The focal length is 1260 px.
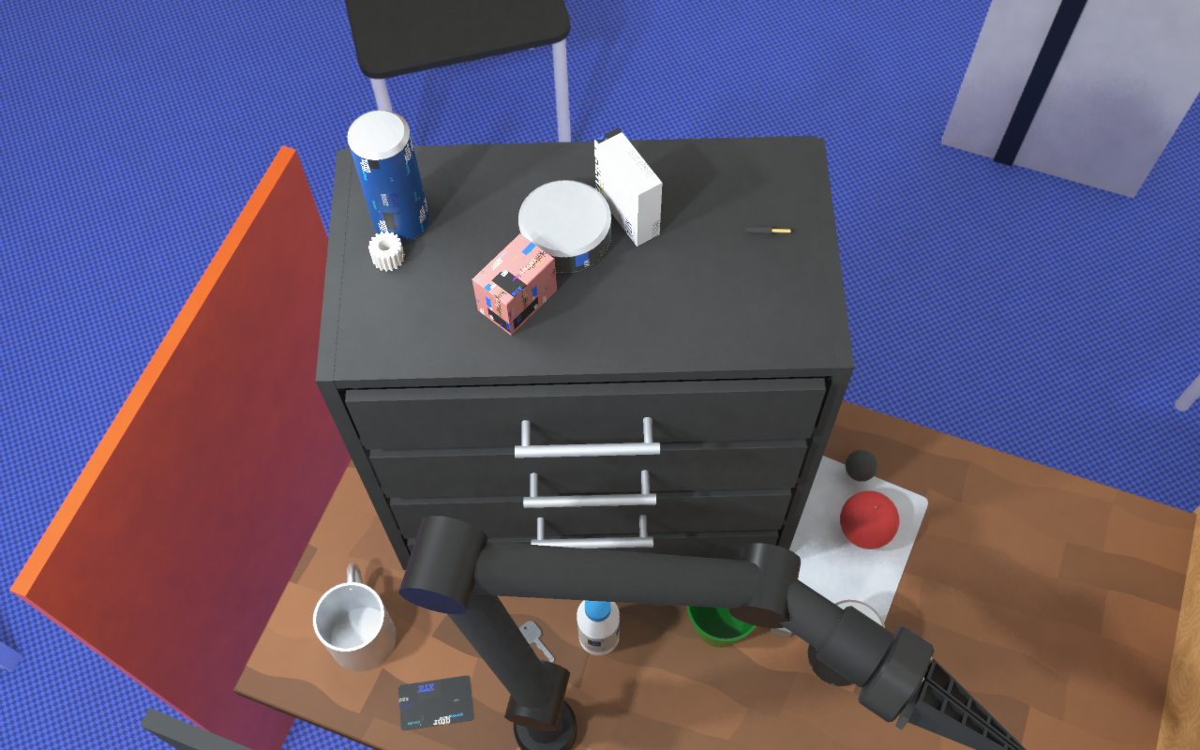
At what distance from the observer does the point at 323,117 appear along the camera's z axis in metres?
3.049

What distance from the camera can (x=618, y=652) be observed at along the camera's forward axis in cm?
151.8

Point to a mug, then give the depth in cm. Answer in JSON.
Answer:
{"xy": [354, 624], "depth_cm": 153.4}

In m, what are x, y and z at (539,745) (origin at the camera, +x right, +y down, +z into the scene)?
(-0.069, 0.422, 1.435)

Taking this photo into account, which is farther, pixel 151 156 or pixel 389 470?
pixel 151 156

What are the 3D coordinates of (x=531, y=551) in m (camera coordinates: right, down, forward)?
(-0.055, 0.142, 1.012)

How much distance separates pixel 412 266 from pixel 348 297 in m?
0.065

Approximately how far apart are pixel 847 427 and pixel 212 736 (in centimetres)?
86.2

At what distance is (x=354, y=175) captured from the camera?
1.215 m

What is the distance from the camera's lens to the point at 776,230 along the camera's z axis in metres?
1.173

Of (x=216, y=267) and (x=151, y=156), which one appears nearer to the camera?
(x=216, y=267)

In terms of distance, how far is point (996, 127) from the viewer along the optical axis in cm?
287.1

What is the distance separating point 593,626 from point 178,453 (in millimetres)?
590

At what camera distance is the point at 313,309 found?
6.136ft

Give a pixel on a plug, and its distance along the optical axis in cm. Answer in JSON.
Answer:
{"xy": [766, 230], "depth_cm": 117.2}

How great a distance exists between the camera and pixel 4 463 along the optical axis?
263.7 centimetres

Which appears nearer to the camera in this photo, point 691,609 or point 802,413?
point 802,413

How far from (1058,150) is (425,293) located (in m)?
2.135

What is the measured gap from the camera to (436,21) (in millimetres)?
2578
